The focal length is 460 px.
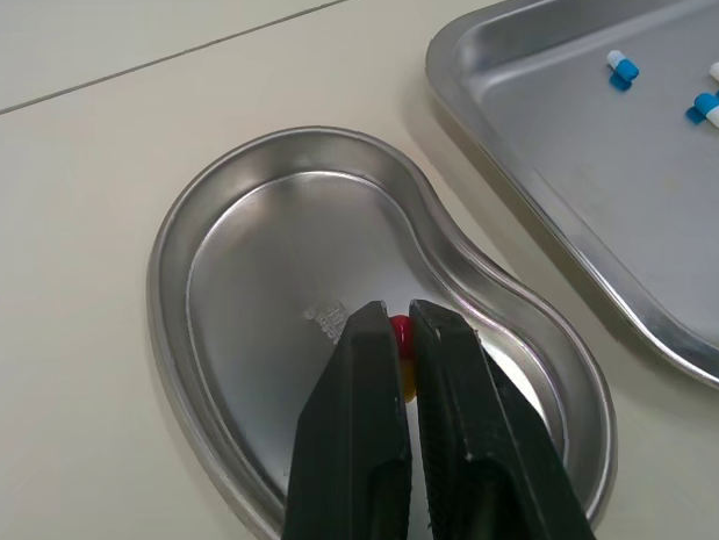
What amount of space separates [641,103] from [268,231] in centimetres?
19.3

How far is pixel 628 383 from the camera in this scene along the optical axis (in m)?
0.150

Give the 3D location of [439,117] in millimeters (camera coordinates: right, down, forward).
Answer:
(39, -73, 218)

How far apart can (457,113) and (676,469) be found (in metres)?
0.147

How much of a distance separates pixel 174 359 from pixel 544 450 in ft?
0.392

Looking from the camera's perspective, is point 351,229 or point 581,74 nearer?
point 351,229

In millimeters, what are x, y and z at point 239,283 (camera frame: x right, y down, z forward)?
(-45, 5, 174)

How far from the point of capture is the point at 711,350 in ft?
0.448

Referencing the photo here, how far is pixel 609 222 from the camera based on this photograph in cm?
18.7

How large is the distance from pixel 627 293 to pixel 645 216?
0.203ft

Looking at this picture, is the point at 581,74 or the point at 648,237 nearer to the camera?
the point at 648,237

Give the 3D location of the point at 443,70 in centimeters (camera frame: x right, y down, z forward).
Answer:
(3.7, -8.8, 20.1)

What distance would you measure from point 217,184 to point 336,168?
1.90 inches

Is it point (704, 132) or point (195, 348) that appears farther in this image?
point (704, 132)

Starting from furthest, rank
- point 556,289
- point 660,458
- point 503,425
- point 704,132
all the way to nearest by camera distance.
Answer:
point 704,132 → point 556,289 → point 660,458 → point 503,425

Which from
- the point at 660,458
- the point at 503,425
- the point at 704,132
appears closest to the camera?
the point at 503,425

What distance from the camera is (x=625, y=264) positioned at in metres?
0.177

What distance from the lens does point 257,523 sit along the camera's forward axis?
0.401ft

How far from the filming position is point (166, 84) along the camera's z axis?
0.242 metres

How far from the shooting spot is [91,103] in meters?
0.237

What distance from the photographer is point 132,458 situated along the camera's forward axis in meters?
0.143

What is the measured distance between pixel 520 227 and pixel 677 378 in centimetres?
7.6

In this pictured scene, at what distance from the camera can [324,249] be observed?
0.180 m
